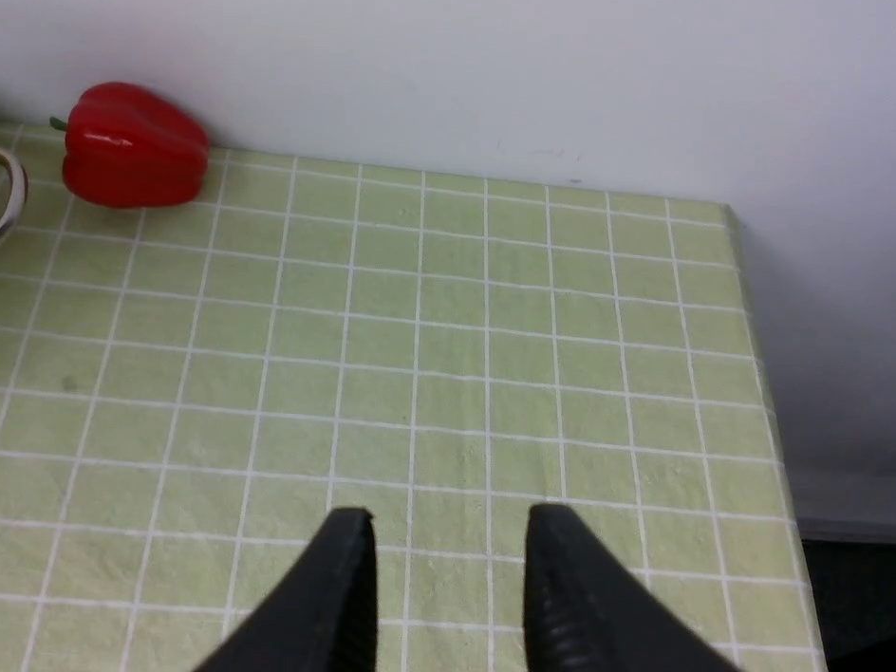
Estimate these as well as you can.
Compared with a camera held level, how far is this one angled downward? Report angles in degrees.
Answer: ~57°
